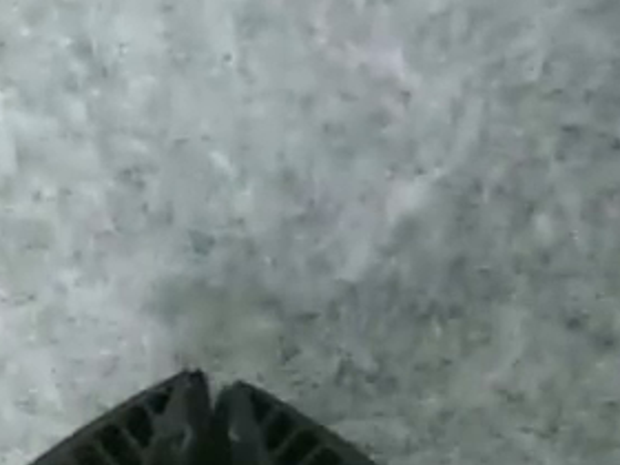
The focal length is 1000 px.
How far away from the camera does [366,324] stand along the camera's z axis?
0.131 meters

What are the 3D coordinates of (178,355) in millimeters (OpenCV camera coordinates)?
(-17, 16, 131)

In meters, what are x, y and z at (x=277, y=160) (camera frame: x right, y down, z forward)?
(-0.004, -0.009, 0.131)

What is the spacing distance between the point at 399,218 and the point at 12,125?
52 mm

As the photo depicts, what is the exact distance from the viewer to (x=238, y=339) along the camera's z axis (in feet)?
0.430

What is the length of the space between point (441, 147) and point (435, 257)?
1.5cm

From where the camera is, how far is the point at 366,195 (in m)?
0.131

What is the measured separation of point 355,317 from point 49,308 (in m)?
0.040

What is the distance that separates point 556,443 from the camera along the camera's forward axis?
0.131 meters

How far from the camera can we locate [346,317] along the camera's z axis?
131 millimetres

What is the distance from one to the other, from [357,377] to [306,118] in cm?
3.5

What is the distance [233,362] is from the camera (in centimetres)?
13.1

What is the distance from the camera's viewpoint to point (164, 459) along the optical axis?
112 millimetres

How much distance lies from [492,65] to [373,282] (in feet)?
0.106

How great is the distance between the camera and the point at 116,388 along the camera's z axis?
0.131 meters

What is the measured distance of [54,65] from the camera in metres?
0.131

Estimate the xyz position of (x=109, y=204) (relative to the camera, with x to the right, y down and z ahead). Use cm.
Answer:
(-2.6, -0.4, 13.1)
